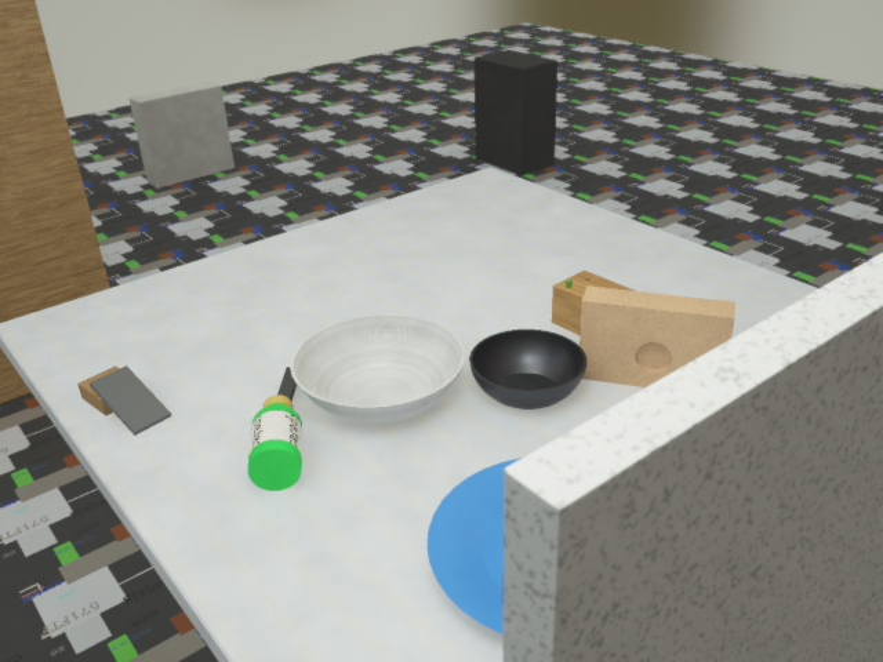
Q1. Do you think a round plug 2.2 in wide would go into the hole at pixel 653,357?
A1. no

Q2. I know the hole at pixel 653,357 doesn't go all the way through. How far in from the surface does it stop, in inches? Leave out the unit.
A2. 0.3

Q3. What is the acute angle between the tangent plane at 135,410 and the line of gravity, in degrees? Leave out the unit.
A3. 70

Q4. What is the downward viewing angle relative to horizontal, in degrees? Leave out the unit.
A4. 30

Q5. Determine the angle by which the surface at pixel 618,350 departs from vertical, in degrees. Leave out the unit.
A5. 0

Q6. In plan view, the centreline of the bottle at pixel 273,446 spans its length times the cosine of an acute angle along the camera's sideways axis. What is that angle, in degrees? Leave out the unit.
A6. 82

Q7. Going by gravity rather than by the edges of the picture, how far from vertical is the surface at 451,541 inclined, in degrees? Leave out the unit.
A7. 70

